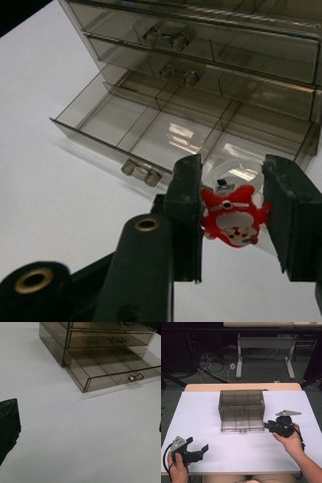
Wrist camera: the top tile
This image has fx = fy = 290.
<question>Tell me the distance from the viewpoint to pixel (252, 213).</question>
<answer>~8.3 centimetres</answer>
<question>Tell me the distance from the viewpoint to the red figurine at (234, 216).</question>
<answer>~8.5 centimetres</answer>
<question>Tell me the distance from the viewpoint to pixel (54, 156).</question>
<answer>~30.7 centimetres</answer>
<question>Tell me the distance from the viewpoint to pixel (247, 260).</question>
<answer>~18.9 centimetres</answer>
<question>Tell me the distance from the viewpoint to pixel (129, 204).</question>
<answer>~24.5 centimetres</answer>
<question>Tell me the distance from the viewpoint to pixel (98, 97).</question>
<answer>~32.0 centimetres</answer>
<question>Quick one: depth of pixel (304, 152)?</question>
<answer>~20.2 centimetres</answer>
<question>Distance of pixel (304, 152) relative to the red figurine at (234, 216)?</question>
<answer>~14.6 centimetres</answer>
